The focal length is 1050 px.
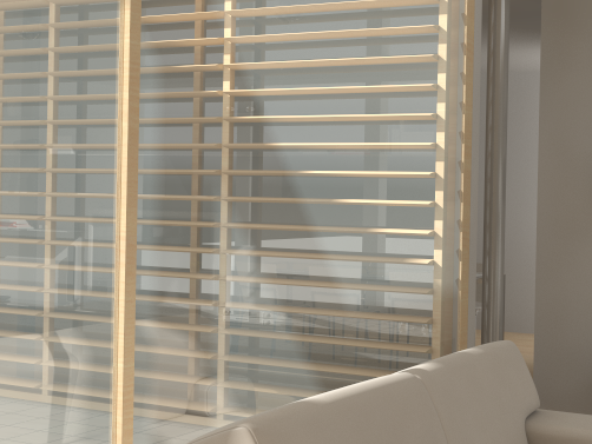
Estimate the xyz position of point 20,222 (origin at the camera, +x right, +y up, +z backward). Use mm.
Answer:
(-750, 1, -2979)

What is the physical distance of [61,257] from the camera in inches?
122

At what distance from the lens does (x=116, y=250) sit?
3300 mm

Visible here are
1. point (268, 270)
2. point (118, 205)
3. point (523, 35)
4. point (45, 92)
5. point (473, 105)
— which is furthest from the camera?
point (523, 35)

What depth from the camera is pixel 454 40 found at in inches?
209

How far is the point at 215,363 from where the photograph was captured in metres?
3.70

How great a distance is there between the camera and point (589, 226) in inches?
252

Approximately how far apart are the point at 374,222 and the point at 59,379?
1889mm

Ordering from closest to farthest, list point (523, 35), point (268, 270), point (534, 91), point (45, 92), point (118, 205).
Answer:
point (45, 92) < point (118, 205) < point (268, 270) < point (523, 35) < point (534, 91)

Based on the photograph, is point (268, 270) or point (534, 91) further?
point (534, 91)

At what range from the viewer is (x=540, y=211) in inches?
258

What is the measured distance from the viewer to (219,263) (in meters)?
3.70

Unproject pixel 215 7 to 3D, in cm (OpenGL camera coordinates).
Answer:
(-27, 74, -363)

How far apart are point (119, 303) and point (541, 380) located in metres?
3.96

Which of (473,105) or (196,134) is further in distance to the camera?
(473,105)

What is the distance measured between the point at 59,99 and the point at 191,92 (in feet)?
1.86

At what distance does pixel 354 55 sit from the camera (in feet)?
14.6

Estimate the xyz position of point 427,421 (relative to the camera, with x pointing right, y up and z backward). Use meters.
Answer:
(0.40, -0.60, -3.15)

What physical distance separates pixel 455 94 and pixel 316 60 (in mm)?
1368

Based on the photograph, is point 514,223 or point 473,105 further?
point 514,223

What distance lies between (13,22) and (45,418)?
3.64 feet

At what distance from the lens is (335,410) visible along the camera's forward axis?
9.18ft

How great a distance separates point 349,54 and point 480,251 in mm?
6737
